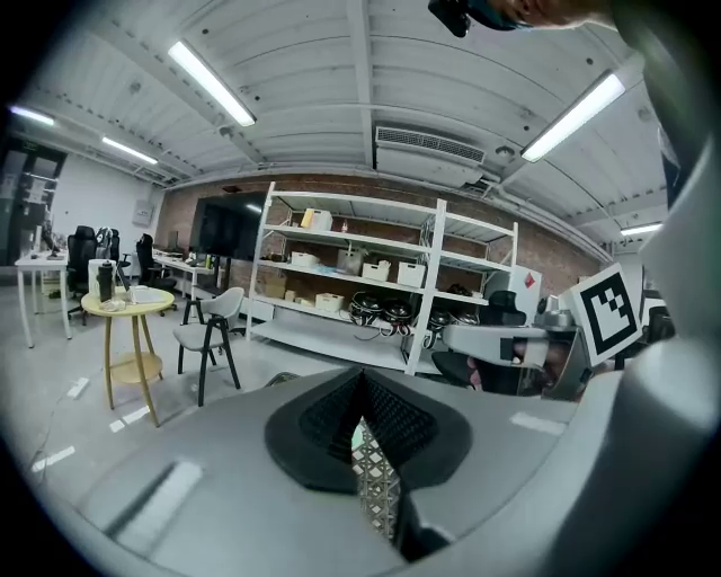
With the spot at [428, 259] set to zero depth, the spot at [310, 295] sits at 2.1 feet.
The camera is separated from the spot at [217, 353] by 4.7 feet.
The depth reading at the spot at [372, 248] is 7.1 feet.
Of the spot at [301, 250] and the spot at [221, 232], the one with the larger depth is the spot at [301, 250].
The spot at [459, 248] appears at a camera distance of 7.3 feet.
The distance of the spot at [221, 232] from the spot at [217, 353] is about 4.3 feet.
